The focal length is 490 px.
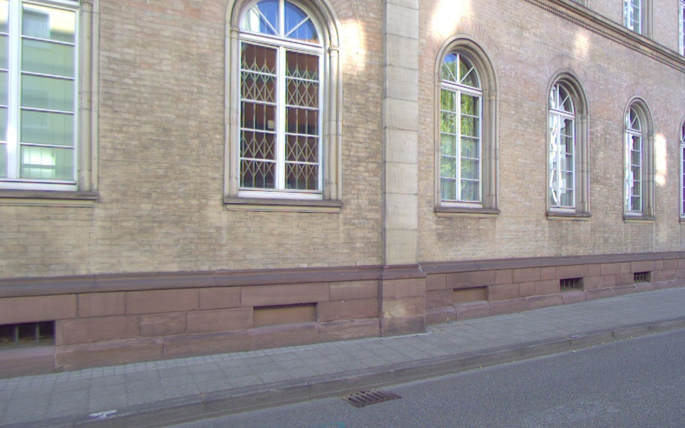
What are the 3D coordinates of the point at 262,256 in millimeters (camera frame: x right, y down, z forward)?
(-995, 514, 6269)

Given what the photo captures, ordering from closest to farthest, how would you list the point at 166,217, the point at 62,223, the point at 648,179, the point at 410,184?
1. the point at 62,223
2. the point at 166,217
3. the point at 410,184
4. the point at 648,179

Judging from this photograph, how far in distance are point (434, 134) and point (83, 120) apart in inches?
189

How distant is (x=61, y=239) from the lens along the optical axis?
546cm

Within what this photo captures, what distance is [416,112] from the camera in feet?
25.1

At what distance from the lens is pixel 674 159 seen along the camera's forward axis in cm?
1251

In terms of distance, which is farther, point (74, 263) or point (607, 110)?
point (607, 110)

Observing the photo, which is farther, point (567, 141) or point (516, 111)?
point (567, 141)

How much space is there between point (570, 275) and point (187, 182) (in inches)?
312

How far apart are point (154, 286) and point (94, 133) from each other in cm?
172

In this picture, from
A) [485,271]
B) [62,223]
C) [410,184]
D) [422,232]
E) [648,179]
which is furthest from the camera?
[648,179]

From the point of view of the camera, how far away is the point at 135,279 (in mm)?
5678

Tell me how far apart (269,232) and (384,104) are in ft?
7.74

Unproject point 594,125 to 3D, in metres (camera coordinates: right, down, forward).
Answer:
(5.60, -1.90, 10.40)

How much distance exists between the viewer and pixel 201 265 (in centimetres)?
604

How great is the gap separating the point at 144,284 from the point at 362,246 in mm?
2763

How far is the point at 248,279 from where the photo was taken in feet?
20.1

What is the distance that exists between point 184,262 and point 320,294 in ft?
5.63

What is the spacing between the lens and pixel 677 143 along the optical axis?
518 inches

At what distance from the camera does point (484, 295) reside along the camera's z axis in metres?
8.31

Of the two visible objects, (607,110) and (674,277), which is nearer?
(607,110)

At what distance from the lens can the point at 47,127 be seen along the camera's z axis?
19.9ft

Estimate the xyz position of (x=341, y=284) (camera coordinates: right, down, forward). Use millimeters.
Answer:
(1, 913, 6586)
